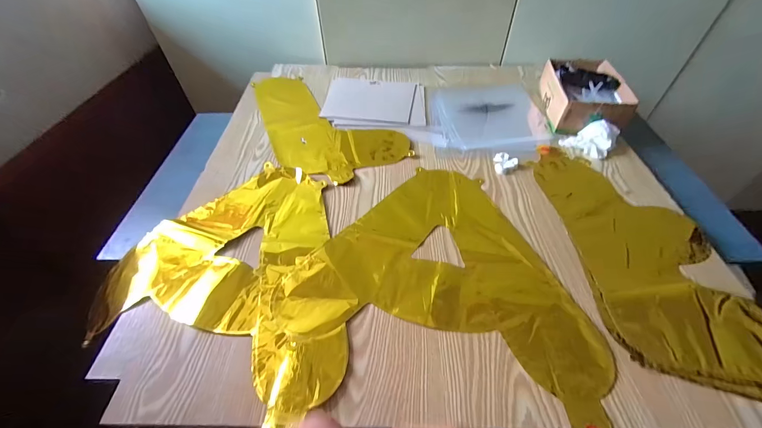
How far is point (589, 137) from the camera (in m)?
0.577
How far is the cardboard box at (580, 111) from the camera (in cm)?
65.7
